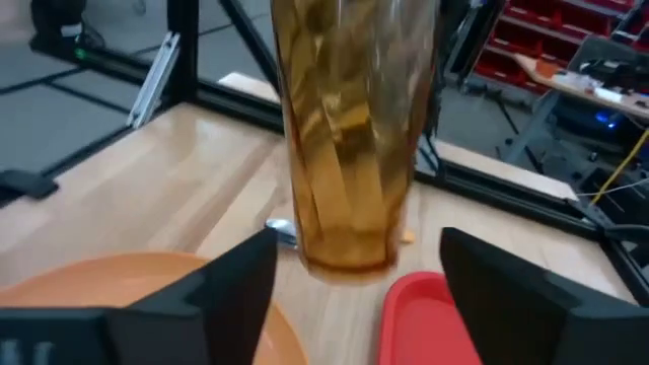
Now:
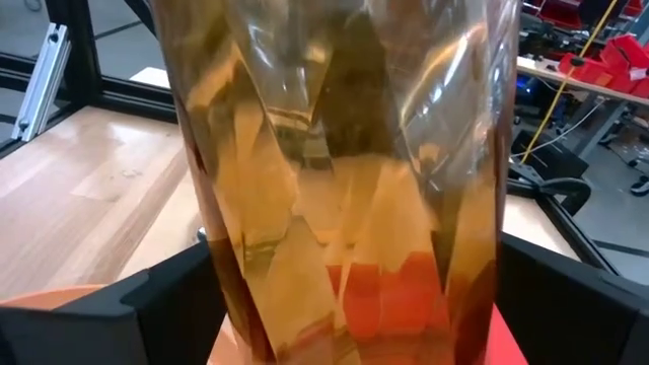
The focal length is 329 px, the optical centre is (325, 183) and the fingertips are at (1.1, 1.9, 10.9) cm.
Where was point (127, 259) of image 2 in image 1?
[204, 237]
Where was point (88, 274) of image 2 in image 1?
[174, 245]
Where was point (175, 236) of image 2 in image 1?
[245, 224]
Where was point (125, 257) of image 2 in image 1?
[203, 234]
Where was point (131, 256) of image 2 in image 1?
[208, 234]
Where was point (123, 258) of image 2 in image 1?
[201, 235]
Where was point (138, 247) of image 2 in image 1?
[214, 228]
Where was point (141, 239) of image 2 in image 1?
[217, 221]
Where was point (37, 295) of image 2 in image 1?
[140, 254]
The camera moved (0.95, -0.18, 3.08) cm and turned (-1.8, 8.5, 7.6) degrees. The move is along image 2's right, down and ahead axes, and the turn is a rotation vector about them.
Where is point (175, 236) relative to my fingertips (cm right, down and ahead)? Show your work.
In image 1: (245, 224)
Lens distortion: small
With the camera's turn undone = (245, 224) rotated by (1.8, -8.5, -7.6) degrees = (197, 229)
Parallax in x = 197 - 175 = 22 px
Pixels from centre = 197 - 325 = -128 px
Depth = (focal length * move right - pixels from centre * move ahead) / parallax = (329 * 0.95 - (-128) * 3.08) / 22 = (312.55 - (-394.24)) / 22 = 706.79 / 22 = 32.1 cm
Right of the camera = (x - centre x) * depth / focal length = (175 - 325) * 32.1 / 329 = -14.6 cm
Down from the camera = (y - centre y) * depth / focal length = (236 - 183) * 32.1 / 329 = 5.2 cm
Offset = (right, down, depth) - fingertips = (-14.6, 5.2, 32.1) - (1.1, 1.9, 10.9) = (-15.7, 3.3, 21.2) cm
Would the fingertips close on that exact spot? no
